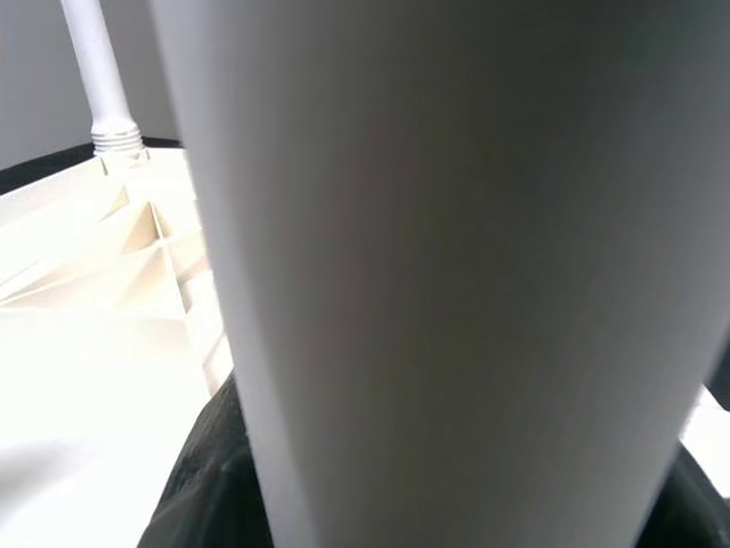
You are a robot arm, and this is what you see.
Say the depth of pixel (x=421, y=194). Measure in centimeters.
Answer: Pixel (x=421, y=194) sits about 4.2 centimeters away.
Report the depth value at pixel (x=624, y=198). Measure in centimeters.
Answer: Looks like 4.2 centimeters.
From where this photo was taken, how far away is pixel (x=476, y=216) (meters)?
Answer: Roughly 0.043 meters from the viewpoint.
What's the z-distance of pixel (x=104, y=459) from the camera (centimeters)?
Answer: I'd estimate 19.0 centimeters.
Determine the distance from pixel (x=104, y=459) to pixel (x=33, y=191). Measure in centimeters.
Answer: Looks like 33.7 centimeters.
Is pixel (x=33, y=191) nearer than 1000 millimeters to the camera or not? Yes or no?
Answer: Yes
